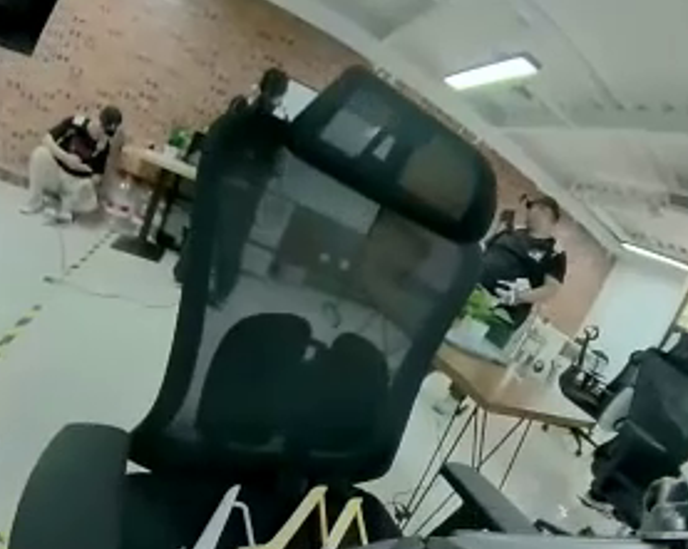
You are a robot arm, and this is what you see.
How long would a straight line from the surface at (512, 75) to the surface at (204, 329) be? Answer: 3.16 m
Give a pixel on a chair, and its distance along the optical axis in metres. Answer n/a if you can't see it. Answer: (304, 314), 0.59 m
